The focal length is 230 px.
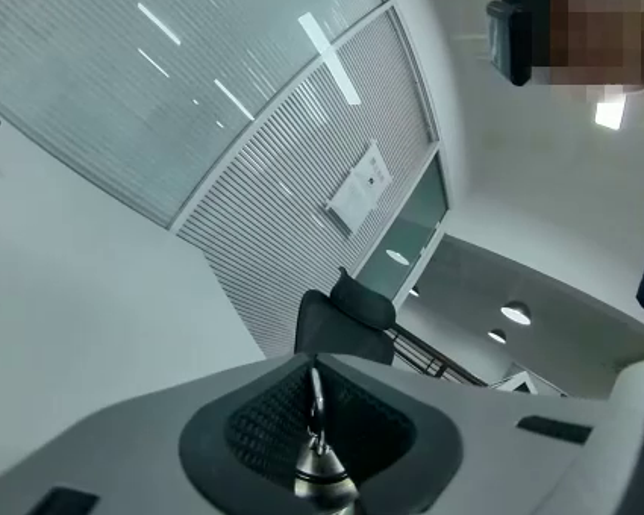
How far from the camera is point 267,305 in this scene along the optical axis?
1.165 metres

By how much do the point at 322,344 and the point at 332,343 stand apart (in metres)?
0.045

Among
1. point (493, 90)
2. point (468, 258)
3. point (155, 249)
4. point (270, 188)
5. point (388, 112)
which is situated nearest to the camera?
point (155, 249)

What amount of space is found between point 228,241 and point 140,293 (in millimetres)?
595

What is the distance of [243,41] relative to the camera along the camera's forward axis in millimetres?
578

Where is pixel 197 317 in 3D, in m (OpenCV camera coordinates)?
(-0.227, 0.112, 0.382)

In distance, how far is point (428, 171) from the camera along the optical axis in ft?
5.706

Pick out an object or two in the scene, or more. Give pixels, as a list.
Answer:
- container (323, 480)

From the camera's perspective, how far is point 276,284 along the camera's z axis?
1.146 m

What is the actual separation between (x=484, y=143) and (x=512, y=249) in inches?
53.72

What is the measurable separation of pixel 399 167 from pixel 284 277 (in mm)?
1037

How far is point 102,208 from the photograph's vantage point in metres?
0.418

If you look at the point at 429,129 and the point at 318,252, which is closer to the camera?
the point at 318,252

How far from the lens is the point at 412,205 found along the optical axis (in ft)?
5.809

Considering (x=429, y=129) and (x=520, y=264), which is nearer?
(x=429, y=129)

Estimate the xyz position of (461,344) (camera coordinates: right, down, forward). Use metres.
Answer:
(2.745, 1.730, 4.026)

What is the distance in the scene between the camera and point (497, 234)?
2131 millimetres

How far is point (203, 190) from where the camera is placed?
2.383 feet
